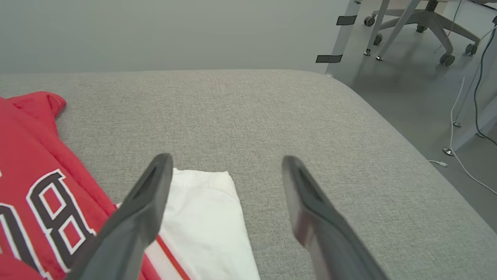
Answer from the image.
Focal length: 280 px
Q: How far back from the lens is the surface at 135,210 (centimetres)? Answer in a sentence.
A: The z-distance from the camera to the surface at 135,210 is 7.6 cm.
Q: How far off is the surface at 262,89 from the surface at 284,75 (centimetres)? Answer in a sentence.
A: The vector from the surface at 284,75 to the surface at 262,89 has a length of 8.0 cm.
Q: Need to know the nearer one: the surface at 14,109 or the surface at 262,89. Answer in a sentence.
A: Looking at the surface at 14,109 and the surface at 262,89, what sits nearer the lens is the surface at 14,109.
